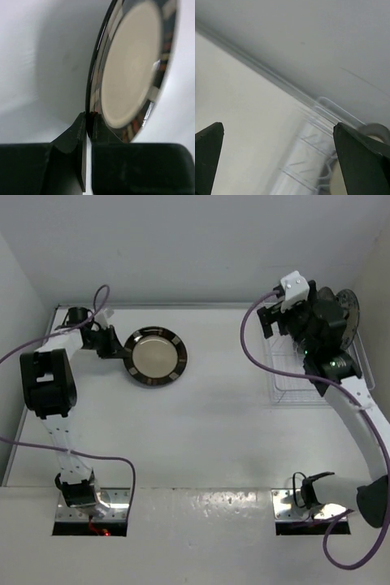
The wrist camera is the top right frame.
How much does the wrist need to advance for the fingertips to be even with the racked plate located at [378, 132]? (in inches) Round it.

6

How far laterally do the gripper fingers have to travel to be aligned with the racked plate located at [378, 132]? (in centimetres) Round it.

22 right

